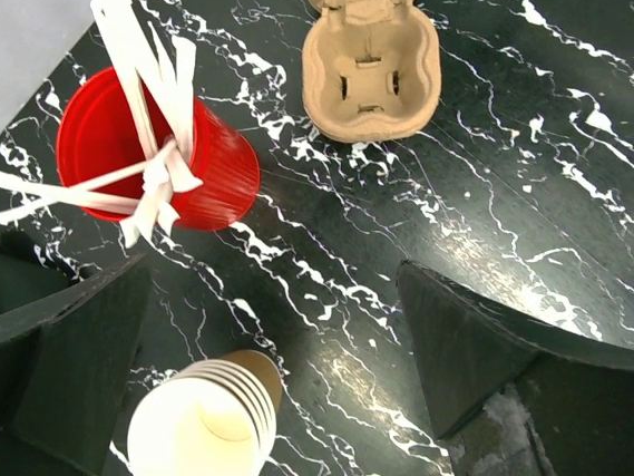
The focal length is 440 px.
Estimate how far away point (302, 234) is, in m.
0.409
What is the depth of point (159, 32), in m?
0.458
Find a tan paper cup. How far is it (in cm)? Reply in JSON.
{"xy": [189, 426], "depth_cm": 27.9}
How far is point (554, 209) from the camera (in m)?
0.365
